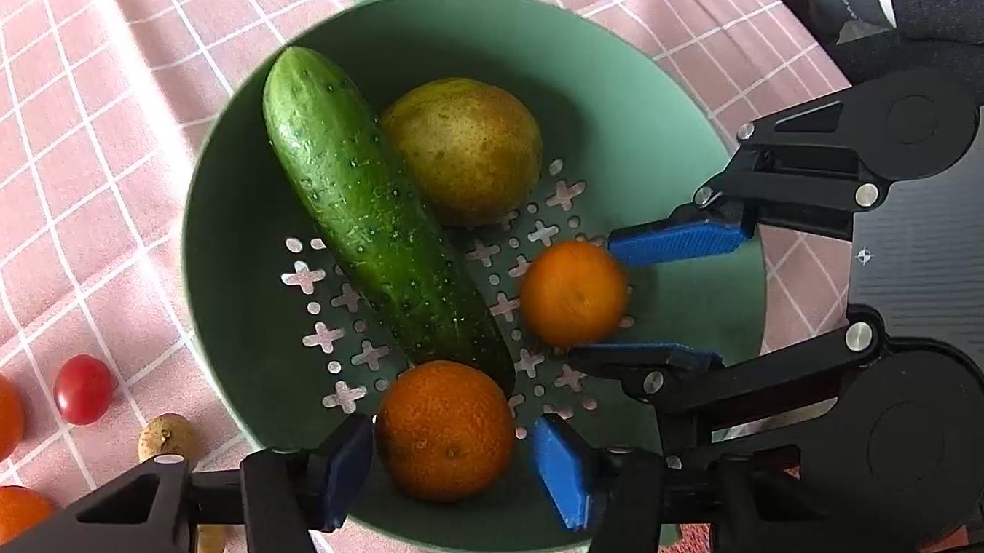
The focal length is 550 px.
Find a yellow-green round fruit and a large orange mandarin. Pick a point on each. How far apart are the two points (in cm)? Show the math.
Yellow-green round fruit: at (462, 150), depth: about 18.0 cm
Large orange mandarin: at (444, 431), depth: about 15.4 cm
Difference in the image plane: about 8.8 cm
Depth difference = 18.0 - 15.4 = 2.6 cm
Total distance = sqrt(difference in the image plane^2 + depth difference^2) = sqrt(8.8^2 + 2.6^2) = 9.2 cm
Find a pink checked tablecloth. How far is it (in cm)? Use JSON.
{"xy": [48, 102], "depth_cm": 21.9}
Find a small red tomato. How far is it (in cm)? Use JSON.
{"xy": [81, 389], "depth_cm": 17.4}
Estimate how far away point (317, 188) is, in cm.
15.8
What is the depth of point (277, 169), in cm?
18.2
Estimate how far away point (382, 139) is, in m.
0.16
